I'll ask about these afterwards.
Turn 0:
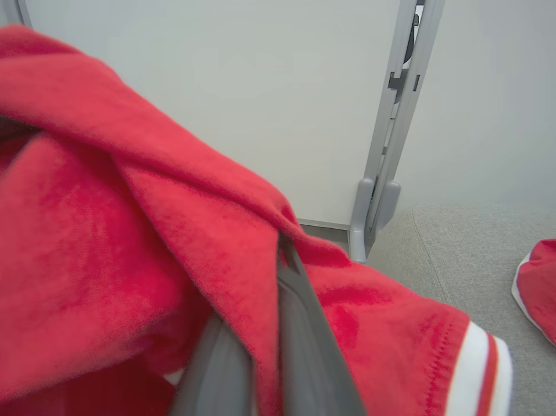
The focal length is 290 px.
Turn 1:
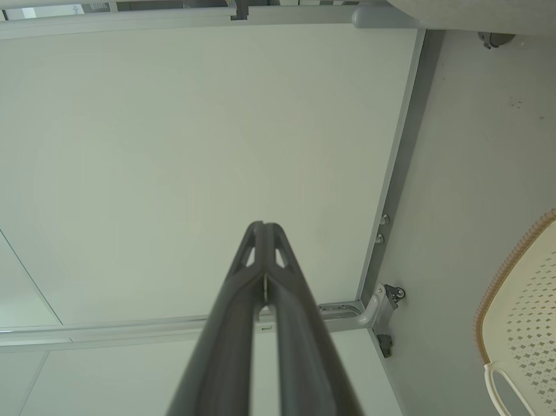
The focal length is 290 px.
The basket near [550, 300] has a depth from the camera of 42.3cm.
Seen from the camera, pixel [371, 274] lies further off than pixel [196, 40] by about 54.7cm.
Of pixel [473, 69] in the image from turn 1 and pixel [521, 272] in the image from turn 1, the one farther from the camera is pixel [473, 69] in the image from turn 1.
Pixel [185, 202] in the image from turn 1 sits 81.2cm from the camera.
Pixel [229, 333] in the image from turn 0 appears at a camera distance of 6.3cm.
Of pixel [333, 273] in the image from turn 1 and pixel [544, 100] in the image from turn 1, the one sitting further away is pixel [333, 273] in the image from turn 1.
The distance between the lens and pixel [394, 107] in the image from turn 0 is 69.3cm.
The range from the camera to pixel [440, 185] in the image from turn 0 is 75.6cm.
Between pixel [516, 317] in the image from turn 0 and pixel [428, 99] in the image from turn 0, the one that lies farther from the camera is pixel [428, 99] in the image from turn 0.
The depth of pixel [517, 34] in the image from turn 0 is 57.8cm.
